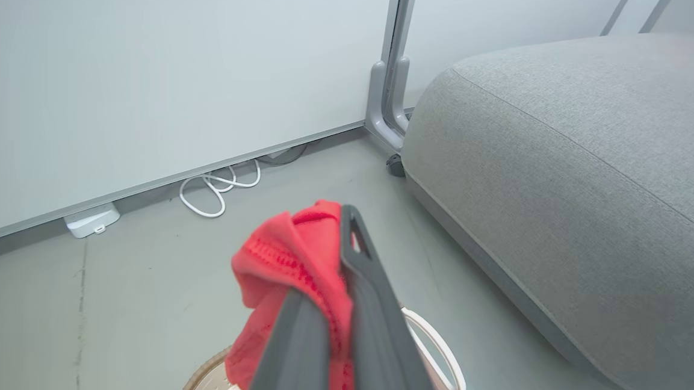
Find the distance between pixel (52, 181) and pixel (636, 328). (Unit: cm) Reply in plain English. distance from pixel (52, 181) to pixel (636, 328) is roughly 91.3 cm
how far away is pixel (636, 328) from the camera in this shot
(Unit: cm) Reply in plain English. From where the picture was taken, pixel (636, 328) is about 31.3 cm away.
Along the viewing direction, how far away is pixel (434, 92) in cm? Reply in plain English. The z-distance from the camera to pixel (434, 92) is 52.9 cm.
